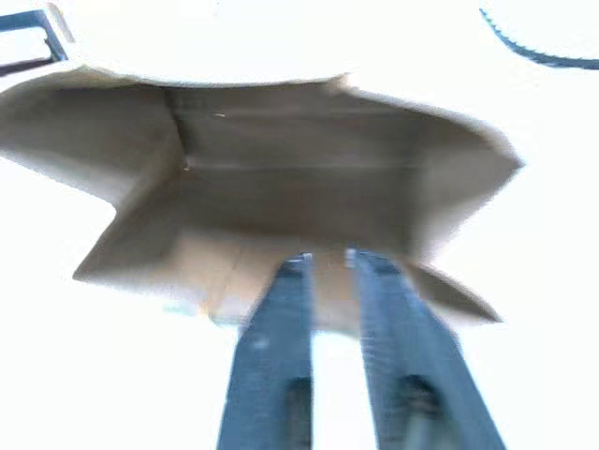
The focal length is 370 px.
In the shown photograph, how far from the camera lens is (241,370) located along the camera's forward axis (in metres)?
0.060

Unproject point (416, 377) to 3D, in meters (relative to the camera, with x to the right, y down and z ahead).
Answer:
(0.020, 0.025, 0.060)

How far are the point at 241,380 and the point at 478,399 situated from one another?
0.122ft

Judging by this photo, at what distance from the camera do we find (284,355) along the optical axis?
0.063 metres

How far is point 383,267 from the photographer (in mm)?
82

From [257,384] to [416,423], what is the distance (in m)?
0.027

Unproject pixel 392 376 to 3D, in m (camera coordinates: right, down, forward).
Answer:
(0.017, 0.026, 0.064)

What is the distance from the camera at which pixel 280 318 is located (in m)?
0.070

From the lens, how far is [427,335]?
0.214 ft

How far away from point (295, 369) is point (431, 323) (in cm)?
2.7

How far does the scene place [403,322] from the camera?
68 millimetres

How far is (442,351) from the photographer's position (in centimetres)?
6.3

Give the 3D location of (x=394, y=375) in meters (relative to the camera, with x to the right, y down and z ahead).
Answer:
(0.017, 0.026, 0.064)

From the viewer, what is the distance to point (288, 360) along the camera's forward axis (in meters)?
0.062

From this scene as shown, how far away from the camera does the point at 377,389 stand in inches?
2.60
